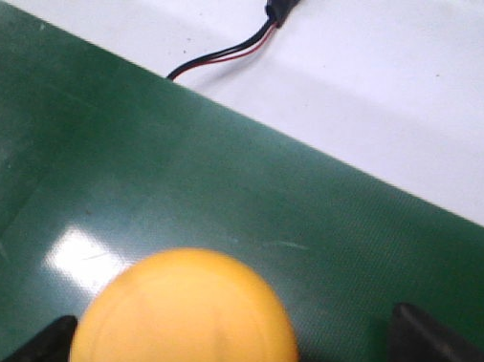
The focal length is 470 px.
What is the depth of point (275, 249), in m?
0.15
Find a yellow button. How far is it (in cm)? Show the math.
Position in the image: (183, 357)
Edge pixels: (71, 353), (297, 353)
Size in the image = 297 − 71 = 226 px
Physical size ≈ 4.2 cm
Distance = focal length × physical size / size in the image = 470 × 4.2 / 226 = 8.7 cm
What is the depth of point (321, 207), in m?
0.16
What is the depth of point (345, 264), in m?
0.15
